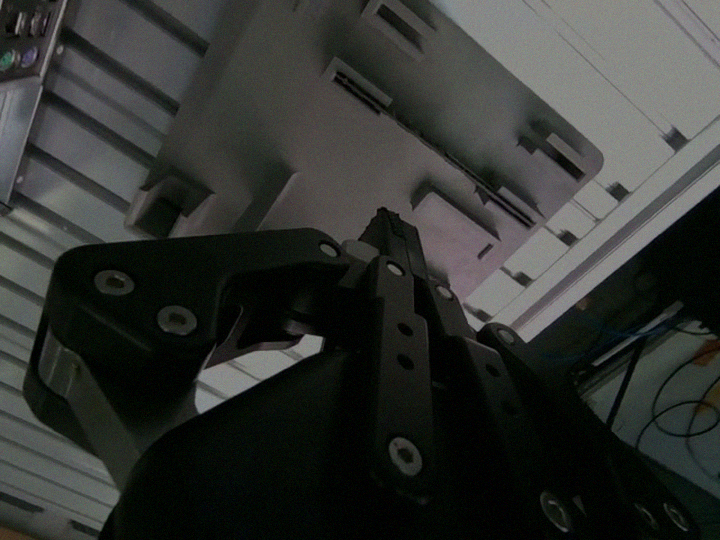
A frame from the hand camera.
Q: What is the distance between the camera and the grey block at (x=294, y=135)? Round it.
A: about 26 cm
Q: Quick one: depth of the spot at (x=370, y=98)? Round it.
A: about 22 cm
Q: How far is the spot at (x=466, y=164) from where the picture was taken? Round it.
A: about 26 cm
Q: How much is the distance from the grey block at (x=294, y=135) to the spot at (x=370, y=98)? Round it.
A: about 6 cm
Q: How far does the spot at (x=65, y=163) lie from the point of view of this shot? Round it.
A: about 28 cm
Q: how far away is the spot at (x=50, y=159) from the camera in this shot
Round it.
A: about 28 cm
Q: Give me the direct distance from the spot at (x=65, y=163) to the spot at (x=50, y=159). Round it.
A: about 1 cm
